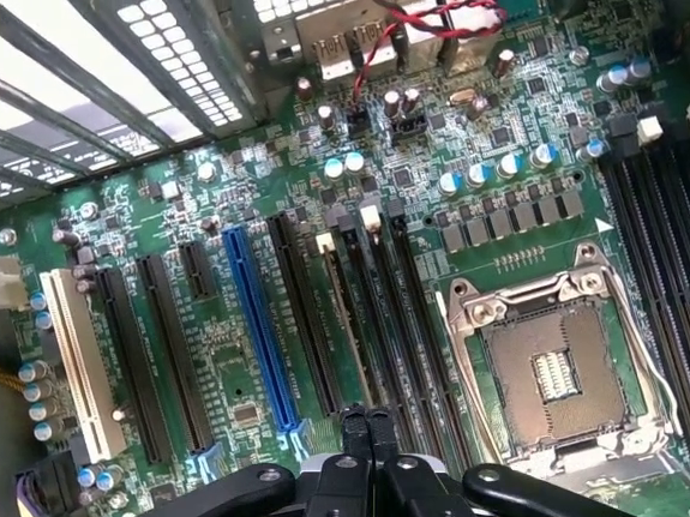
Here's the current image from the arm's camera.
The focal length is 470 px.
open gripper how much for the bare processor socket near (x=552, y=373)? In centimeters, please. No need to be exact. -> Approximately 8 centimeters.
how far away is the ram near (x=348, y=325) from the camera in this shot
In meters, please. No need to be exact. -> Estimated at 0.21 meters.
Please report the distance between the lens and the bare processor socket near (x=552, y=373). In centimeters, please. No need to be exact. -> 20 centimeters from the camera.
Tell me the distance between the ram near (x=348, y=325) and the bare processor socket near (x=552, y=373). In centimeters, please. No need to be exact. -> ~9 centimeters
